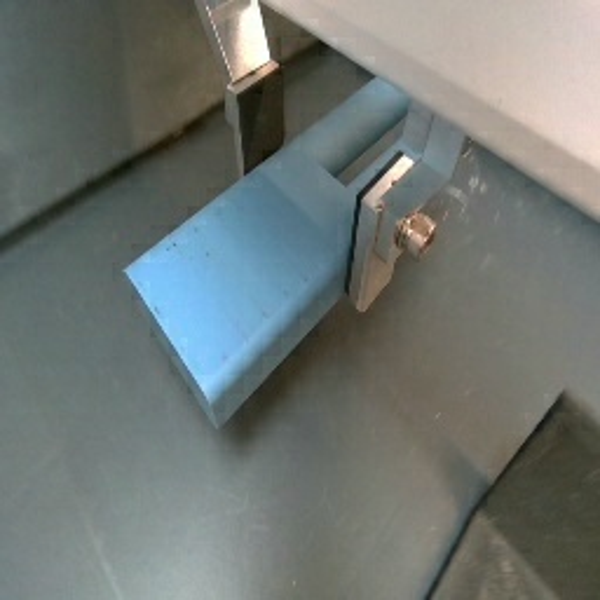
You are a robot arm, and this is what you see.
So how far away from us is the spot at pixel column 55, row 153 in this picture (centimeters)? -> approx. 18.4cm
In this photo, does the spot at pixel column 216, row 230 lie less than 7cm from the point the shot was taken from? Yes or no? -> no
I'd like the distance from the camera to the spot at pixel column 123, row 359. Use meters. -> approx. 0.156m
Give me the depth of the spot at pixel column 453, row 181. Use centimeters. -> approx. 21.0cm
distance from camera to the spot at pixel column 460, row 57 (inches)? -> approx. 2.5in
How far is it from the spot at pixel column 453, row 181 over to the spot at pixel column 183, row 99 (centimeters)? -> approx. 16.2cm
